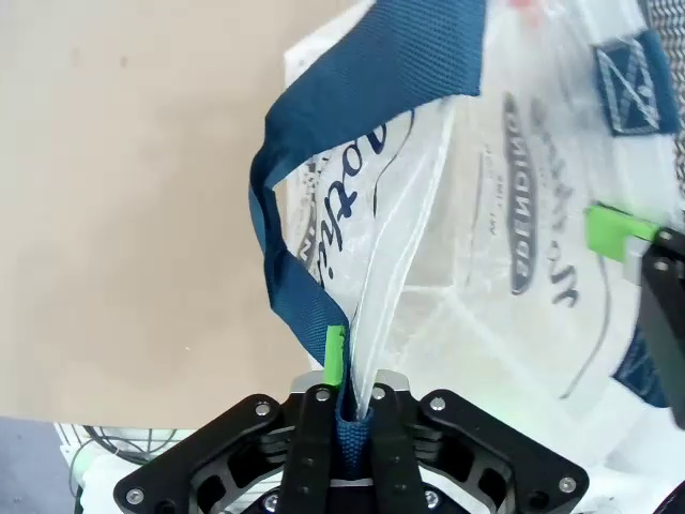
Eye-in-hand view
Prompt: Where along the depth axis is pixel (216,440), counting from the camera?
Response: 9.2 cm

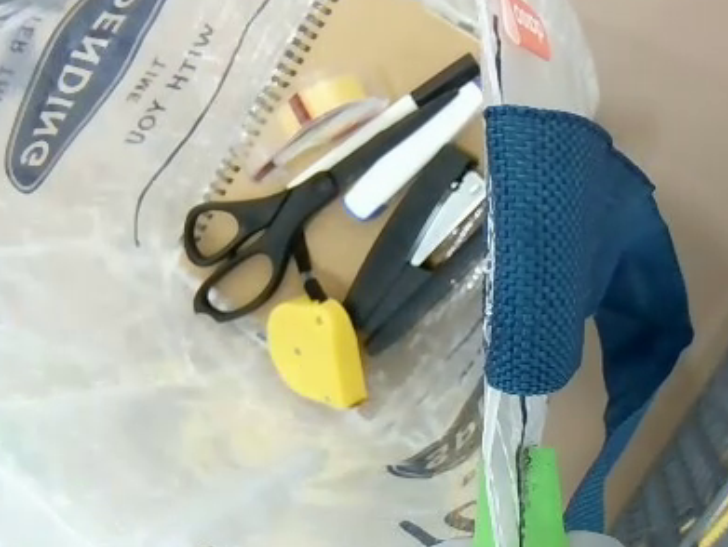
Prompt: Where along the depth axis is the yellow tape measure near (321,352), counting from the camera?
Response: 35.7 cm

